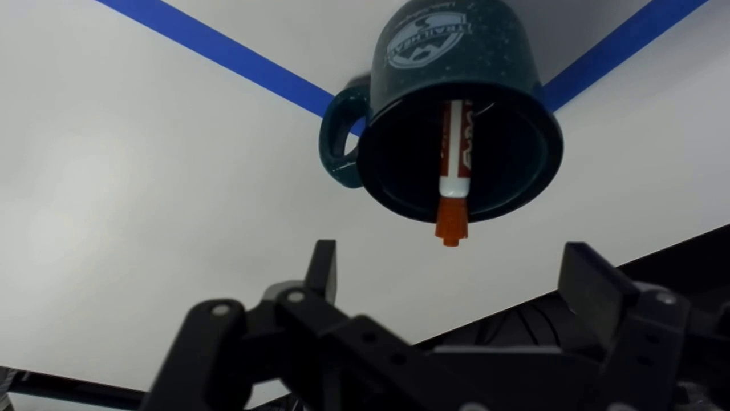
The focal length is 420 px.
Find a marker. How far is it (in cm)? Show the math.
Pixel: (457, 133)
Endpoints: (440, 172), (470, 174)
Size in the image = √((470 − 440)² + (174 − 172)²) = 30 px
Actual size ≈ 1.7 cm
Depth = focal length × actual size ÷ size in the image = 420 × 1.7 ÷ 30 = 23.8 cm
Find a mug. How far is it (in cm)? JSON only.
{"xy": [452, 49], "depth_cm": 19.4}
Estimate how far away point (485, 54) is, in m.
0.193
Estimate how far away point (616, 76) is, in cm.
27.7
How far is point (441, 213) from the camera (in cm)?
24.0
